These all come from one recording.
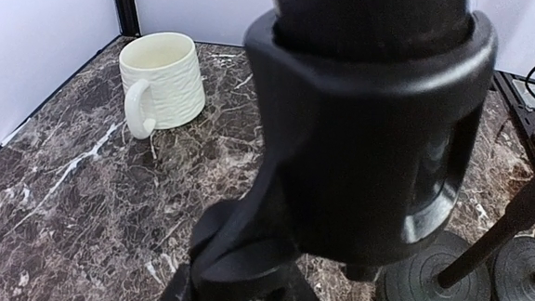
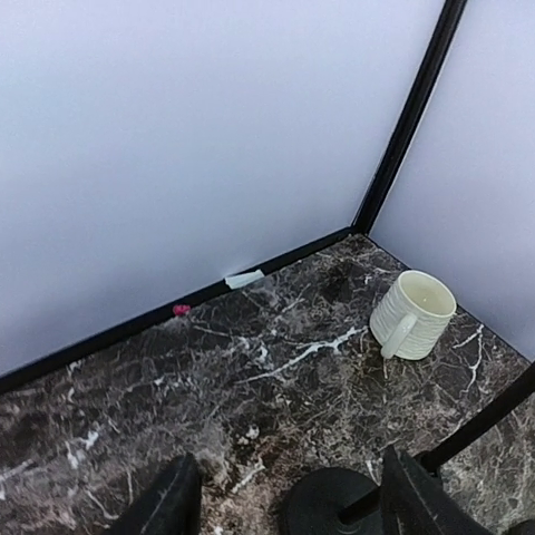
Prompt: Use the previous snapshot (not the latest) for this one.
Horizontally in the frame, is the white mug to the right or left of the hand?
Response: left

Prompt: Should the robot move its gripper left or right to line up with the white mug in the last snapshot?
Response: right

